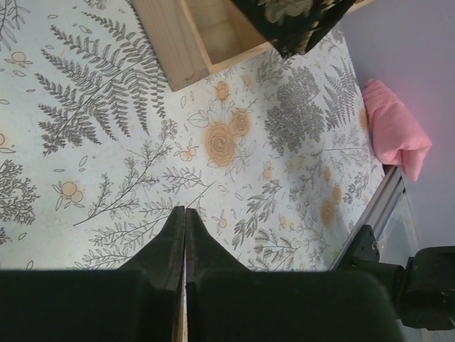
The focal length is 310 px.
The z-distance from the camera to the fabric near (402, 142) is 0.506 meters.
